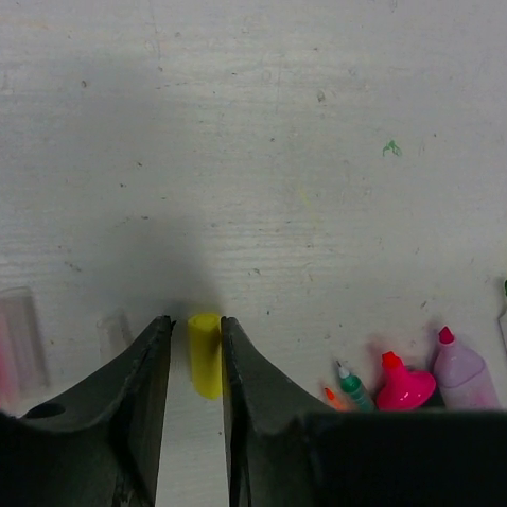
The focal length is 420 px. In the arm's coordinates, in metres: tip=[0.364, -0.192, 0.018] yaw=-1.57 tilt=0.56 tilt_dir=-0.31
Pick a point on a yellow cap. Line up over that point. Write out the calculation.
Yellow cap: pixel (204, 326)
Going straight down, the gripper lands at: (201, 323)
Gap right in the image ≈ 0.000 m
Gap up in the image ≈ -0.001 m
Image right, in the arm's axes = (cos(yaw), sin(yaw)) = (cos(-1.57), sin(-1.57)) = (0.001, -1.000)
Image up, in the arm's axes = (-sin(yaw), cos(yaw)) = (1.000, 0.001)
Move = gap right * image right + gap up * image up = 0.000 * (0.001, -1.000) + (-0.001) * (1.000, 0.001) = (-0.001, 0.000) m
Target = tip + move = (0.364, -0.192) + (-0.001, 0.000) = (0.363, -0.192) m
Length of the move = sqrt((-0.001)^2 + 0.000^2) = 0.001 m
Already lined up (within 0.02 m)? 0.001 < 0.02, so yes
